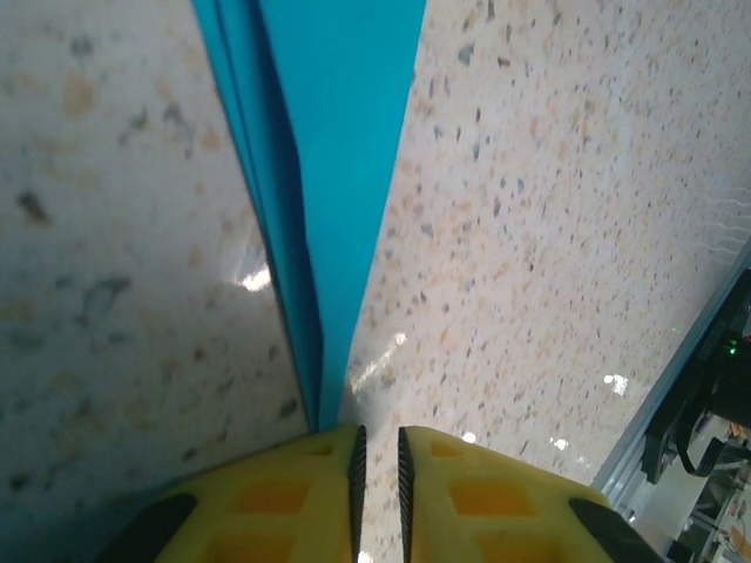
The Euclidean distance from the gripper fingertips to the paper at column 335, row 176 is 6 centimetres.
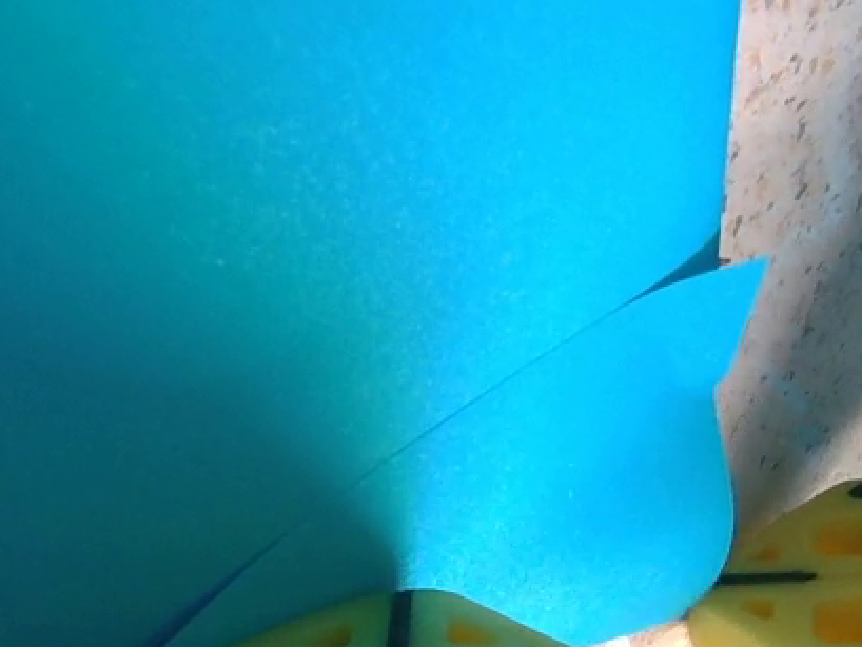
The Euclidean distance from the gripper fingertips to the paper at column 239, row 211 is 6 centimetres.
